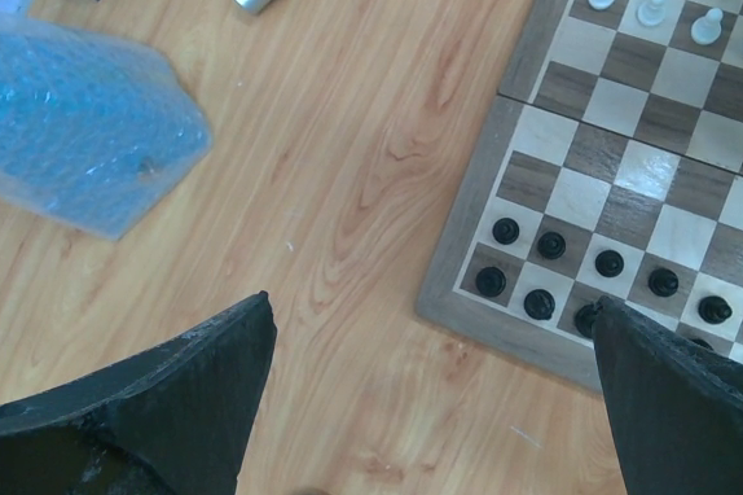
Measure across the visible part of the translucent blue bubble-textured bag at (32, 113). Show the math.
Physical size ≈ 10.5 cm
Endpoints: (8, 199), (58, 25)
Size in the image = √((58 − 8)² + (199 − 25)²) = 181 px
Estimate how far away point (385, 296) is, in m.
0.372
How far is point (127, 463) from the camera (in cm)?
7.8
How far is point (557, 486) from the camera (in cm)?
34.2
